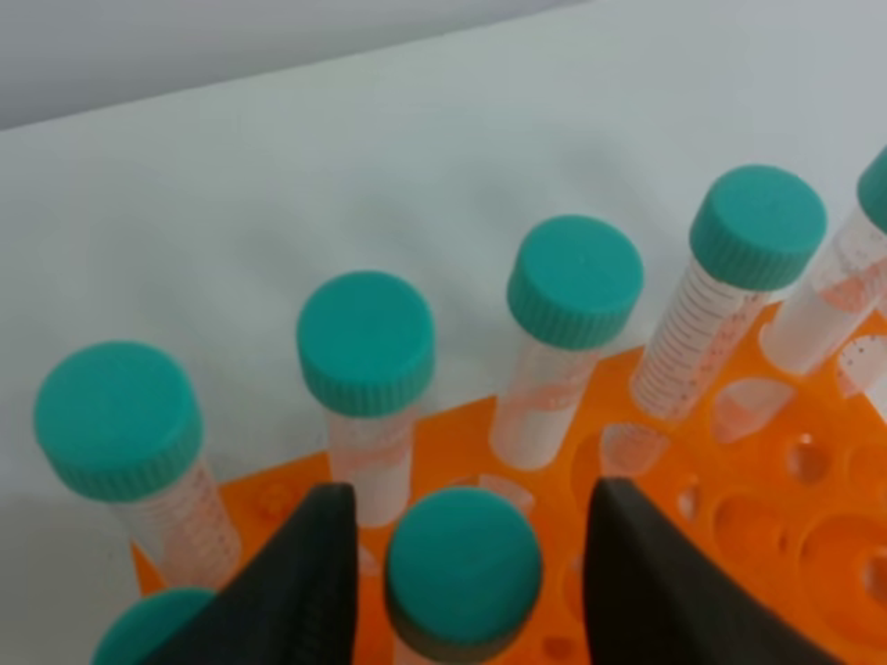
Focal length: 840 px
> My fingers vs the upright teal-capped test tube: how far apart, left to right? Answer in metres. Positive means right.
-0.002
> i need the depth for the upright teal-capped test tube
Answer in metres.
0.101
